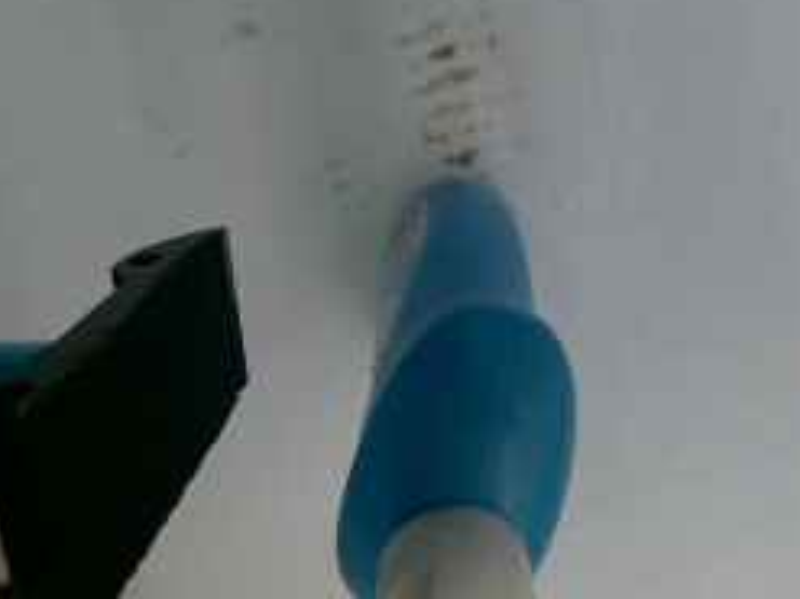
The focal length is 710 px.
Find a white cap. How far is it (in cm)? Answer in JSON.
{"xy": [455, 552], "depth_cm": 13.3}
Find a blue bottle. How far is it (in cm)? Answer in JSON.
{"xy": [455, 490], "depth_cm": 14.6}
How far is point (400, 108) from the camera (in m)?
0.300
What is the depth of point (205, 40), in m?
0.285
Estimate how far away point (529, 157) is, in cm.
31.1
